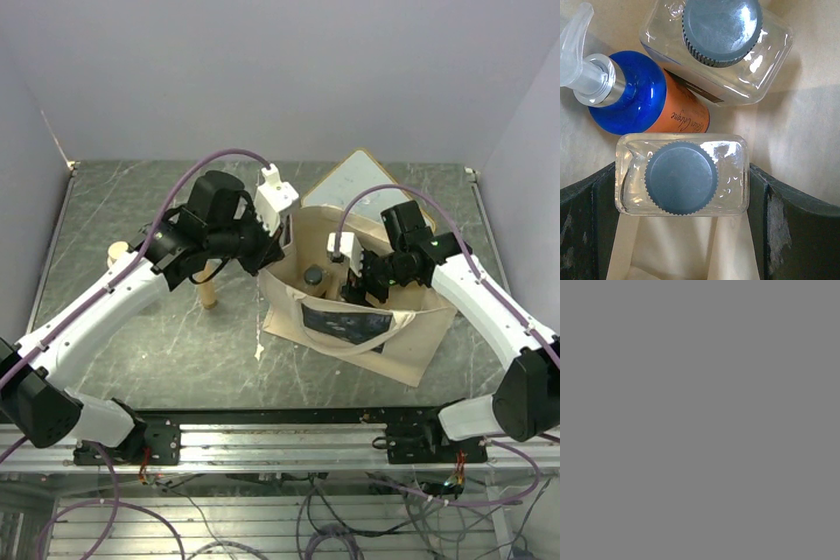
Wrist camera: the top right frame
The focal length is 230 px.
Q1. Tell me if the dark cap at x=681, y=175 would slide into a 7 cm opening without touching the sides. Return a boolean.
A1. True

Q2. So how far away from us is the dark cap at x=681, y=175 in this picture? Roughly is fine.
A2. 9 cm

